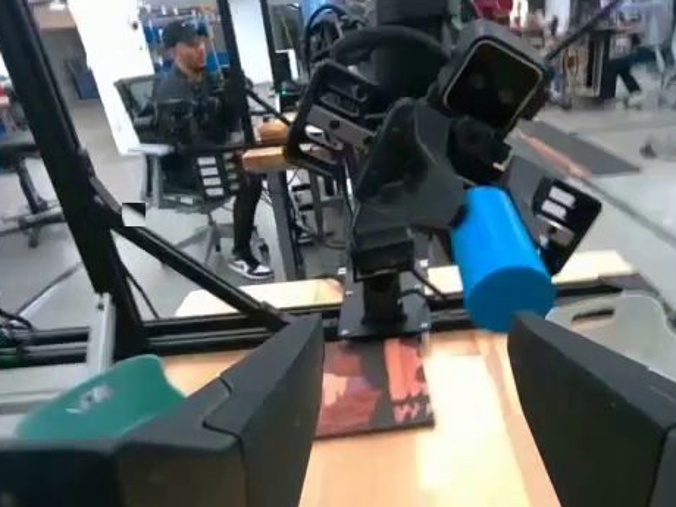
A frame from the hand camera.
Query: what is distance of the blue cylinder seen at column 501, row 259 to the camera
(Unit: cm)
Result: 15.8 centimetres
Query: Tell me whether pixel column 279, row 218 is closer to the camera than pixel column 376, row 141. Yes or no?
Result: No
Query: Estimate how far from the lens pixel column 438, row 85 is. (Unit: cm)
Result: 27.0 centimetres
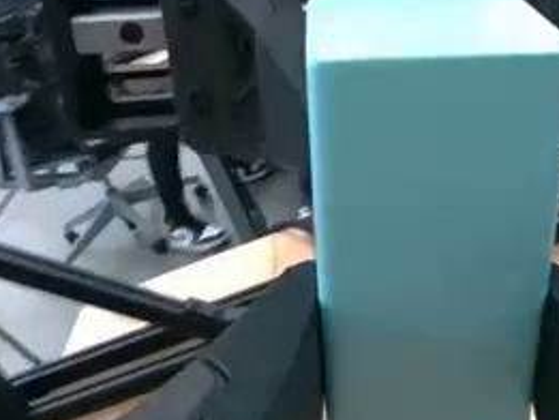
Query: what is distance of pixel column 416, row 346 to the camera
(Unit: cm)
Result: 9.2 centimetres
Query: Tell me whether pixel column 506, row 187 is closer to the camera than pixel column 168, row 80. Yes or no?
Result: Yes
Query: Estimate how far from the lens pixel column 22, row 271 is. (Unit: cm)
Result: 56.7 centimetres
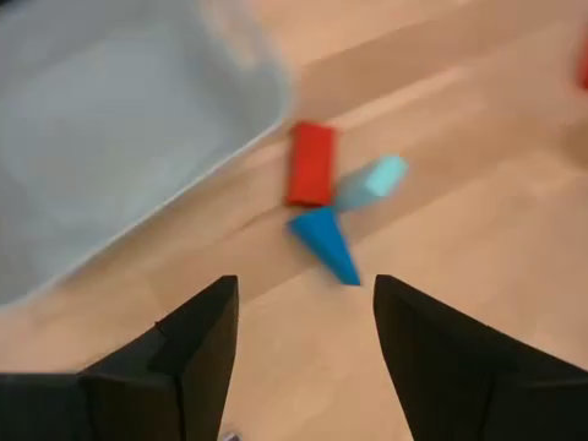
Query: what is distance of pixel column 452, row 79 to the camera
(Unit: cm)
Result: 35.4 centimetres
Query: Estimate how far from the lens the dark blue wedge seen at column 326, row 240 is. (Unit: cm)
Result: 28.1 centimetres
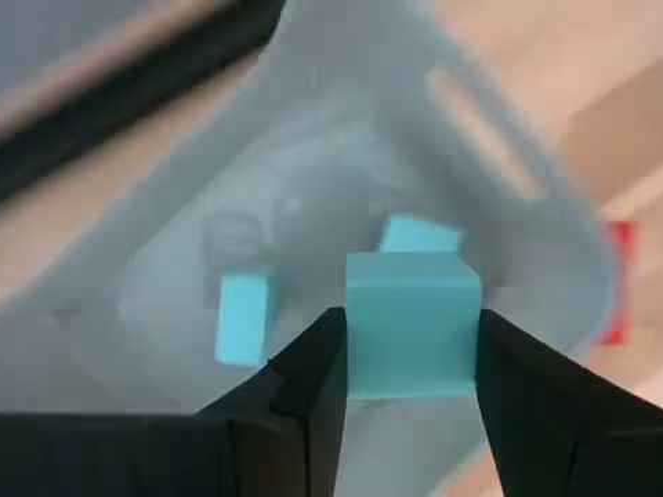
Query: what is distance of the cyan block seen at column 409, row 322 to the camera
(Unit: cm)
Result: 10.0 centimetres
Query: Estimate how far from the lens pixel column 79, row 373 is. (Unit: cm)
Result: 22.0 centimetres
